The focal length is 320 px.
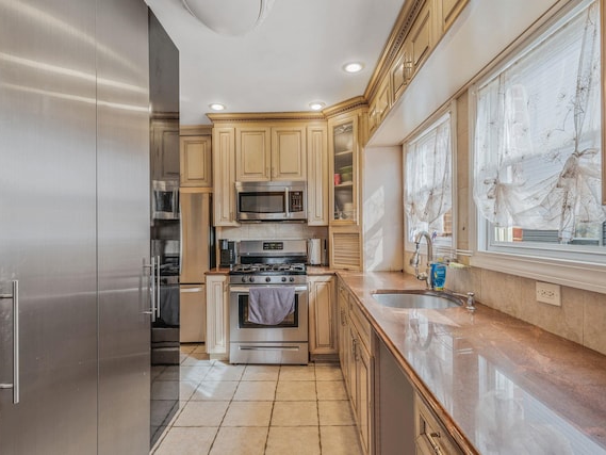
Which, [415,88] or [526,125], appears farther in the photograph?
[415,88]

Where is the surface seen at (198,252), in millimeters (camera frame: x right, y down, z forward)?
(-1149, 268, 3518)

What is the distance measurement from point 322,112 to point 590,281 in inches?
112

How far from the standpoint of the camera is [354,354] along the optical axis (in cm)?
208

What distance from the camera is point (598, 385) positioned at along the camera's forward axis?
0.82 meters

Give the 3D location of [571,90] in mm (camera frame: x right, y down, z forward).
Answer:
(946, -485, 1139)

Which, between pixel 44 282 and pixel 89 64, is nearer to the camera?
pixel 44 282

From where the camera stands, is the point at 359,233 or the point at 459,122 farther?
the point at 359,233

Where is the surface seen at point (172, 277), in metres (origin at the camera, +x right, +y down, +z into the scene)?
(-0.78, 0.30, 1.89)

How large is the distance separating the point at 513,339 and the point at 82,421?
5.22 feet

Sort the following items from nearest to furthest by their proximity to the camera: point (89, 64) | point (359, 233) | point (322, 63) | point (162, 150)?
1. point (89, 64)
2. point (162, 150)
3. point (322, 63)
4. point (359, 233)

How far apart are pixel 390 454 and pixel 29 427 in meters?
1.37

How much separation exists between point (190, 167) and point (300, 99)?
1.55 meters

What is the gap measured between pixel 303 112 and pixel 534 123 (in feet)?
7.97

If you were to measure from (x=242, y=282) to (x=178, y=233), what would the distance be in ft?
4.14

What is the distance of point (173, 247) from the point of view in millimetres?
1903

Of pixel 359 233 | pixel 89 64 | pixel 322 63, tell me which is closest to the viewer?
pixel 89 64

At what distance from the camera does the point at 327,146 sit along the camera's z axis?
344 cm

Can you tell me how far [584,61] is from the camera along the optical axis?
3.43ft

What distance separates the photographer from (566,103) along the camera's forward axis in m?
1.17

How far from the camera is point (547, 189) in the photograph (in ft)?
4.02

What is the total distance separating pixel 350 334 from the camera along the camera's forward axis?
2.24 meters

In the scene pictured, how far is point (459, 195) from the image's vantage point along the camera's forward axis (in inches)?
77.6
